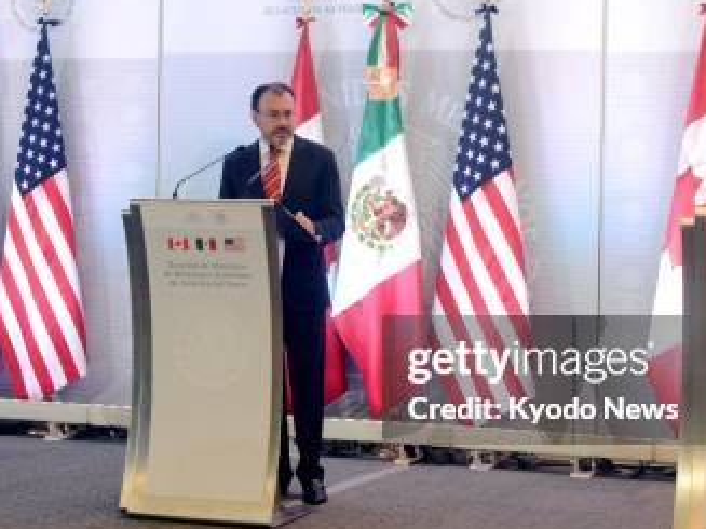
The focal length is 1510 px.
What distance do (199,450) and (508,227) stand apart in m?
2.26

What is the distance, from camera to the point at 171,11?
737 cm

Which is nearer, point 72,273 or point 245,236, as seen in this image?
point 245,236

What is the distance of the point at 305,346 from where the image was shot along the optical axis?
5.41 meters

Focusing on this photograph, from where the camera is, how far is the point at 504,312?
6.81 m

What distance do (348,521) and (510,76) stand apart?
2.50m

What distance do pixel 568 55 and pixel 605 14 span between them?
0.78ft

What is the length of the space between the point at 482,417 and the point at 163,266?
229 cm

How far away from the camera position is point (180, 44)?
24.1 feet

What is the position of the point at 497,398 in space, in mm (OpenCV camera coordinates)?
(650, 603, 6843)

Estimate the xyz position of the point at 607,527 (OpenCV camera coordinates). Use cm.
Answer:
(89, 92, 534)

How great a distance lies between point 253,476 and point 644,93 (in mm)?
2813

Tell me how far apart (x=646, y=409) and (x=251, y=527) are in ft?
8.11

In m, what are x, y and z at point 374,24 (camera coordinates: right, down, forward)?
(0.10, -1.11, 6.98)

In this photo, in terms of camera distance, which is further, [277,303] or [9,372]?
[9,372]

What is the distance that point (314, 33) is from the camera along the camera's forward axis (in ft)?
23.4

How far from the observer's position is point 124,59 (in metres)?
7.44

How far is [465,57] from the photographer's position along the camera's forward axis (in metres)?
6.95

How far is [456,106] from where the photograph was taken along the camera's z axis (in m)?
6.96

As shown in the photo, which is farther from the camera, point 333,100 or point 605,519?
point 333,100

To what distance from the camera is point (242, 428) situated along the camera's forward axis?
497 cm
